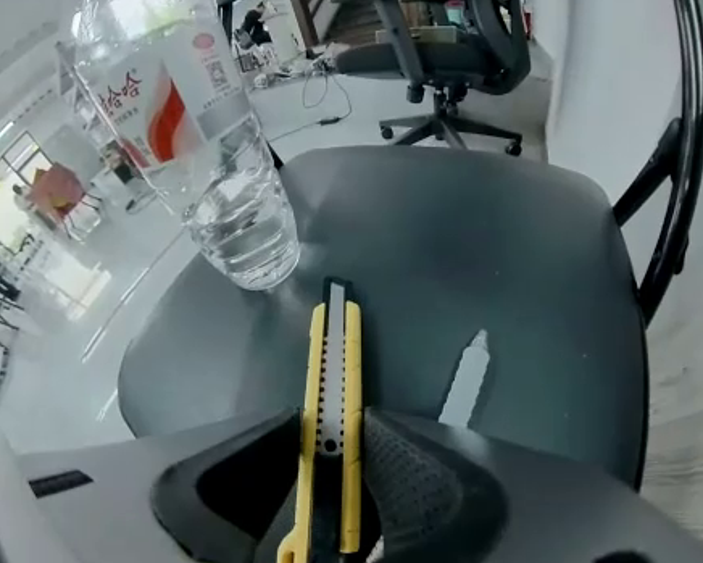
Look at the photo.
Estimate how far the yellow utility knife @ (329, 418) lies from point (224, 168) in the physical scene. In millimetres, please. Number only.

133

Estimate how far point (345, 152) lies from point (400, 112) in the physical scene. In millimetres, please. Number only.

1138

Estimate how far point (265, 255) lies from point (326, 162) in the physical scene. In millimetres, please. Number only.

187

